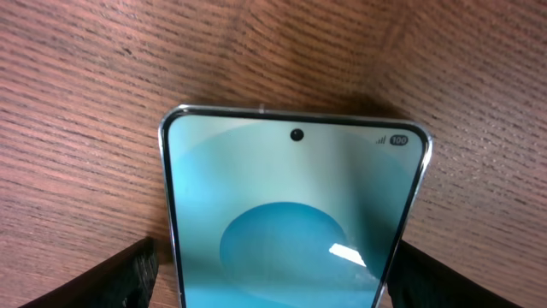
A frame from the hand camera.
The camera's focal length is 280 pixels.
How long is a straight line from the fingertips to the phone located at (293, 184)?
My estimate: 35 millimetres.
